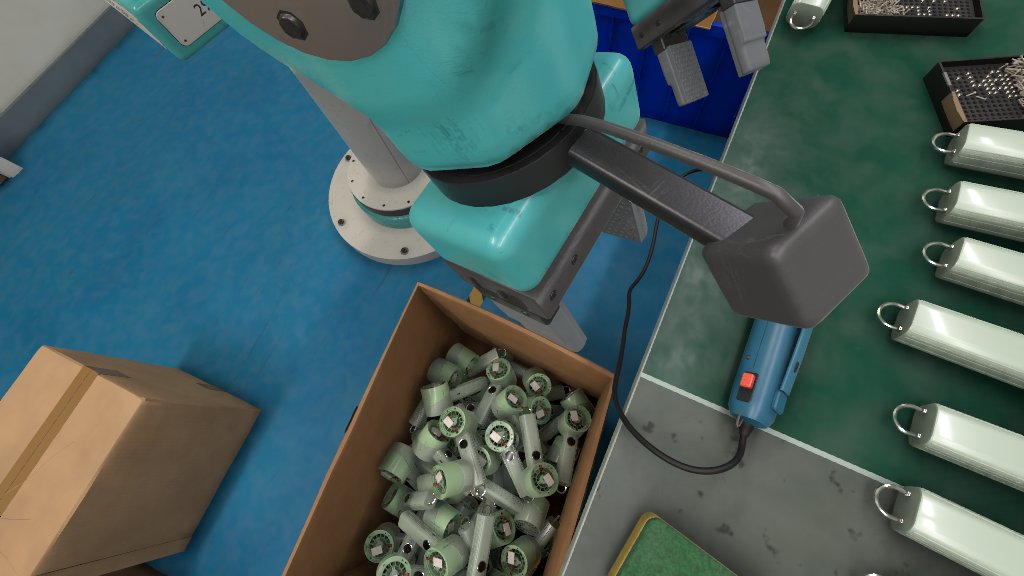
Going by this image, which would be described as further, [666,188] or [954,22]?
[954,22]

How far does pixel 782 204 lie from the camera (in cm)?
8.7

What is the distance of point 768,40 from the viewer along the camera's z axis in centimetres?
46.5

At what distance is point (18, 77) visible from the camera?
64.08 inches

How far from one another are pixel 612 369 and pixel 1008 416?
0.794 metres

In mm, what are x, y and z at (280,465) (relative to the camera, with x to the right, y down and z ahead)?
(-624, 479, 1112)

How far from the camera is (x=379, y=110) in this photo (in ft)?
0.354

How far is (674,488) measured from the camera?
323mm

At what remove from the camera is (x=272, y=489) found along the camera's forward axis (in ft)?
3.586

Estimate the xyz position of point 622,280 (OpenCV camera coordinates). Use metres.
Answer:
(0.313, -0.021, 1.170)

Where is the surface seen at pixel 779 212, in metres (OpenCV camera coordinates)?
(0.065, -0.018, 0.100)

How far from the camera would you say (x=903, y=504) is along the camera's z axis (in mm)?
292

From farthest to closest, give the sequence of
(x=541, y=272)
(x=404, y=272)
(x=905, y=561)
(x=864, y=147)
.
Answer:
(x=404, y=272), (x=864, y=147), (x=905, y=561), (x=541, y=272)

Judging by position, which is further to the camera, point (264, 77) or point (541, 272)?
point (264, 77)

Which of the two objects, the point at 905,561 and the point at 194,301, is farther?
the point at 194,301

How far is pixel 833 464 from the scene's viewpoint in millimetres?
315

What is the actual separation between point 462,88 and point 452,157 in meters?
0.026

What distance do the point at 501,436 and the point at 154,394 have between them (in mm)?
761

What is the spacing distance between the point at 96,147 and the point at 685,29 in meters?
2.219

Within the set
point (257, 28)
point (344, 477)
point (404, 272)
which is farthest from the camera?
point (404, 272)

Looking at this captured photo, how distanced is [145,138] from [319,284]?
1.062 meters

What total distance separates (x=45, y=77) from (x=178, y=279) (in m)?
1.200

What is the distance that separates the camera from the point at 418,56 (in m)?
0.089
